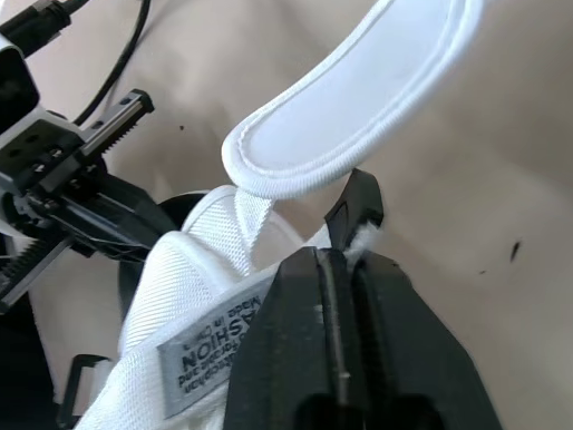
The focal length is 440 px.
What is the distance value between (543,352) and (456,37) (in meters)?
0.08

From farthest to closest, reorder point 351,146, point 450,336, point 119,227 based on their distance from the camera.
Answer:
1. point 119,227
2. point 351,146
3. point 450,336

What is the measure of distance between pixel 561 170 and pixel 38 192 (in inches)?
7.49

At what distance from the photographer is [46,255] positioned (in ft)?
0.66

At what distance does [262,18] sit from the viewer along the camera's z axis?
21.4 centimetres

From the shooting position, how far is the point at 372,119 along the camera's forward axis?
103mm

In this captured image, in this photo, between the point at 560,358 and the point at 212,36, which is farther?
the point at 212,36

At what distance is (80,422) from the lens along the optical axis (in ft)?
0.35

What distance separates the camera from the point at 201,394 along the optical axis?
0.09 metres

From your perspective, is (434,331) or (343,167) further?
(343,167)

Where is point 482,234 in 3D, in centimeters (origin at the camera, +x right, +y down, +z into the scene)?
(5.6, 0.6, 12.3)

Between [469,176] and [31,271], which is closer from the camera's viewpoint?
[469,176]

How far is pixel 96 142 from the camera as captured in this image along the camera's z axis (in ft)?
0.66

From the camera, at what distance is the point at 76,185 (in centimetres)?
19.2

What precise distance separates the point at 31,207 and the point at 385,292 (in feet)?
0.57

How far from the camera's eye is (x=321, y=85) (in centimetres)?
11.9

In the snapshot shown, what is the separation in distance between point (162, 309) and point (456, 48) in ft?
0.33

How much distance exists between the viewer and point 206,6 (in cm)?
24.7

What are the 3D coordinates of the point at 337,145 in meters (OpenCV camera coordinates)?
(0.012, -0.017, 0.106)

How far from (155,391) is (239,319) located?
2.2 centimetres

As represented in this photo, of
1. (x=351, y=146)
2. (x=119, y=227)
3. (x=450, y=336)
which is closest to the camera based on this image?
(x=450, y=336)

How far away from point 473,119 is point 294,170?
0.207 ft

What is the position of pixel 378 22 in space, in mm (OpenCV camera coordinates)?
(24, -51, 114)
